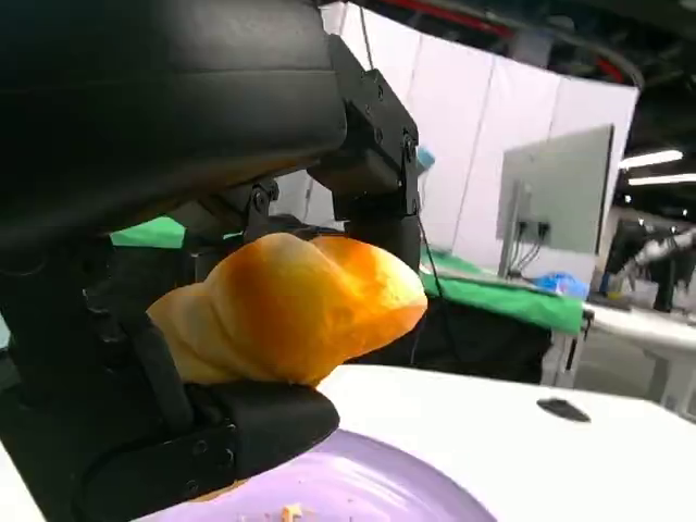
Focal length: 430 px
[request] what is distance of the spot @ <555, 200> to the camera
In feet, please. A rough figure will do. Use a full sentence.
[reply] The picture puts the spot @ <555, 200> at a depth of 4 ft.
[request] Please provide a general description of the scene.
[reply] A black robotic gripper holds a golden-brown piece of bread above a purple plate on a white surface. Behind it are a green-covered surface, white partition panels and a grey panel on a stand. The right side of the background shows a dim indoor space with bright ceiling lights.
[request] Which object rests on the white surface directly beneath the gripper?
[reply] A purple plate rests on the white surface beneath the gripper.
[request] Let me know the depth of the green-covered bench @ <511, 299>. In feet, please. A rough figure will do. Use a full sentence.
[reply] The range from the camera to the green-covered bench @ <511, 299> is 3 ft.
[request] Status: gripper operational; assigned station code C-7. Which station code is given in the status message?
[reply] C-7
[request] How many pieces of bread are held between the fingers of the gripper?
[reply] The gripper is holding one piece of bread.
